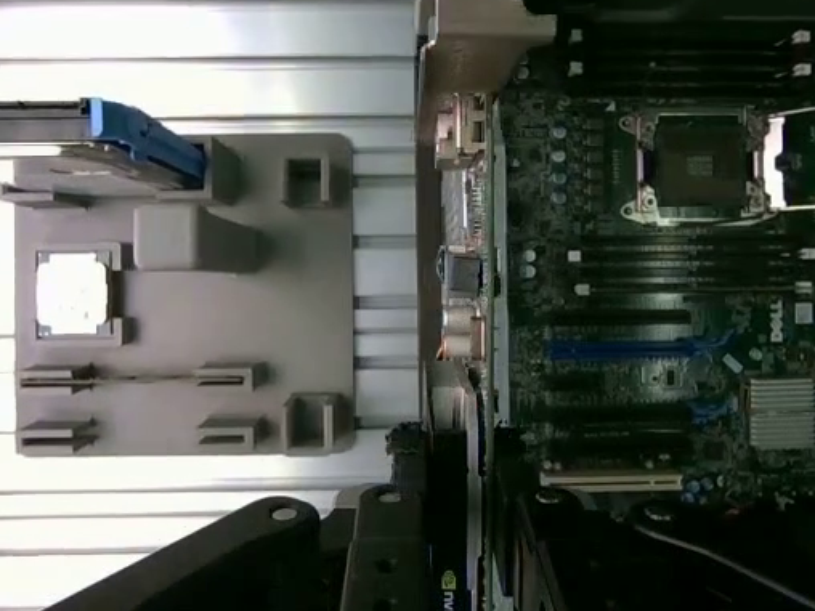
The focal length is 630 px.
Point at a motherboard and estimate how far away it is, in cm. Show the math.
Pixel: (709, 246)
Edges: (712, 502), (716, 42)
Size in pixels = √((716 - 712)² + (502 - 42)²) = 460 px
Physical size ≈ 29.4 cm
Distance from the camera = focal length · physical size / size in pixels = 630 · 29.4 / 460 = 40.3 cm
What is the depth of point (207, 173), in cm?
36.7
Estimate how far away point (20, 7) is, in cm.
41.6
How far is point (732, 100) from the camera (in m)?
0.401
